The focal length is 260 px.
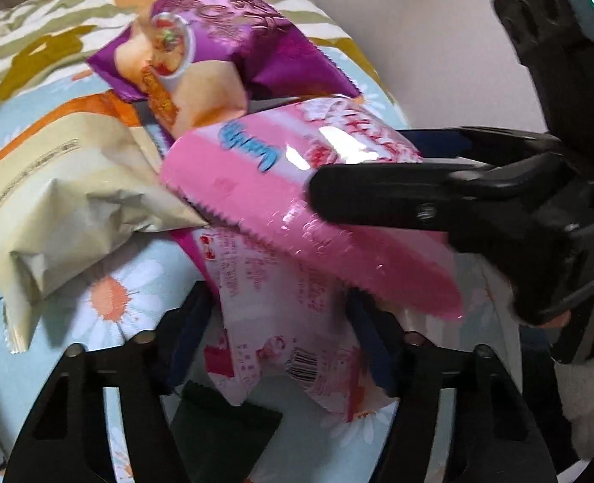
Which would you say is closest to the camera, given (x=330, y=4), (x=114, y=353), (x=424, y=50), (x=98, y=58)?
(x=114, y=353)

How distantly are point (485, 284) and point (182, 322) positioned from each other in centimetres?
22.3

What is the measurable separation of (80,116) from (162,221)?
0.061 m

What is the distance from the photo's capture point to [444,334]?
137mm

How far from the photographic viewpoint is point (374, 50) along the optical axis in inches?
24.51

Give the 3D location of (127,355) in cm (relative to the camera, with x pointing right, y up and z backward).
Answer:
(-5.2, -3.7, -6.3)

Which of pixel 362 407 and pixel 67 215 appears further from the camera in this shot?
pixel 362 407

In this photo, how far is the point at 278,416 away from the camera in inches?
4.52

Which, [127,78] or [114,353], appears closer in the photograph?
[114,353]

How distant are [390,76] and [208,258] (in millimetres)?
788

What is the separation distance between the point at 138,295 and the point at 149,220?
42mm

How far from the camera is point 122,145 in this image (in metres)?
0.088

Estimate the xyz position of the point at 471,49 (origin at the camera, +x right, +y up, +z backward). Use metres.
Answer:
(0.434, 0.443, -0.386)

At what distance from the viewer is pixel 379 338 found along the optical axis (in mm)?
82

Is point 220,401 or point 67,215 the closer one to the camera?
point 67,215

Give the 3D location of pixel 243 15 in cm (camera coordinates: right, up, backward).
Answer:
(-2.1, 9.5, -7.7)

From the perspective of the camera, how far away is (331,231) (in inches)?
3.12

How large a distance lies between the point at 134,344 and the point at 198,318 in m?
0.029

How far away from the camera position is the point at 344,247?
0.081 meters

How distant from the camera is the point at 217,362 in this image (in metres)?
0.095

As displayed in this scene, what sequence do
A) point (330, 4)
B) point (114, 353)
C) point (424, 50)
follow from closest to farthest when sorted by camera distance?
point (114, 353) → point (424, 50) → point (330, 4)

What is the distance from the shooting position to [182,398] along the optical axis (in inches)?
3.93

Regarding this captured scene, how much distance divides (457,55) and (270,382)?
73.7 centimetres
